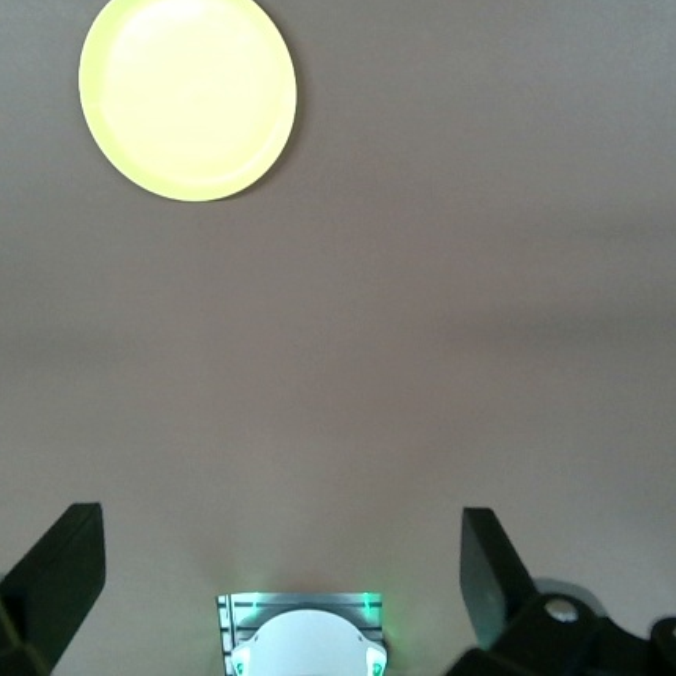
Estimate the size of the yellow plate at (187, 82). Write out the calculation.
Real span ≈ 18.9 cm
Edges: (106, 5), (268, 167)
Apparent span = √((268 − 106)² + (167 − 5)²) = 229 px
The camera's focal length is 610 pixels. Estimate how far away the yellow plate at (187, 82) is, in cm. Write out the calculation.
Depth = focal length × real span / apparent span = 610 × 18.9 / 229 = 50.3 cm
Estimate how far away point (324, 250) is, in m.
0.581
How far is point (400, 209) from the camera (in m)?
0.567
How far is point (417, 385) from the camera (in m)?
0.623
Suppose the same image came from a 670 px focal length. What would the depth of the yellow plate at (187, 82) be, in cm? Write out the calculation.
Depth = focal length × real span / apparent span = 670 × 18.9 / 229 = 55.3 cm
